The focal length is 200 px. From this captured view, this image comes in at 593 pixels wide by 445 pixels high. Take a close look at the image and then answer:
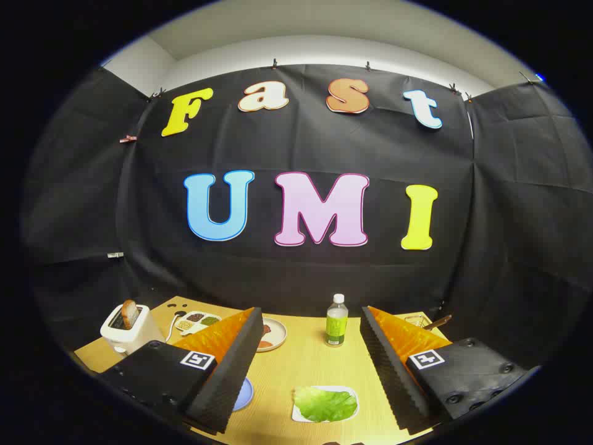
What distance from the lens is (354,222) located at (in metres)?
0.759

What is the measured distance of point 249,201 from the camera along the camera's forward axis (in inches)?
31.80

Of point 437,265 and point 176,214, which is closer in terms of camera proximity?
point 437,265

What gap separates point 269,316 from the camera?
75.5 cm

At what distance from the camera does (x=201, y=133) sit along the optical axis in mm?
848

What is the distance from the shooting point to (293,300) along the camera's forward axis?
31.49 inches

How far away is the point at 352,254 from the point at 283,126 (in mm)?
683

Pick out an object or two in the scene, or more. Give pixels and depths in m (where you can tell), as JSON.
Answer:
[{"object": "blue plate", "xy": [244, 394]}, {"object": "small white tray", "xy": [348, 390]}, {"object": "white toaster", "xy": [128, 334]}, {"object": "green label", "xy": [336, 321], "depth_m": 0.506}, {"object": "green lettuce leaf", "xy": [325, 404]}]

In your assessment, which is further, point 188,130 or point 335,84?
point 188,130

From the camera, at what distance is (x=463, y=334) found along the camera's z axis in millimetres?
559

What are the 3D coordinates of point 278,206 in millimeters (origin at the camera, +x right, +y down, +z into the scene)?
(-70, -71, 792)

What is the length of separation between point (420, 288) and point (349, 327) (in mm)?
391

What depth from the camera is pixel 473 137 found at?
65.7cm

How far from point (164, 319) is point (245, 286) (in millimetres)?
419

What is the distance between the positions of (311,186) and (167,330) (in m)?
0.861

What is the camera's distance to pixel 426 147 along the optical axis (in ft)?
2.376

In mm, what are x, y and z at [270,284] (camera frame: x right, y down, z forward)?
(-112, 296, 810)
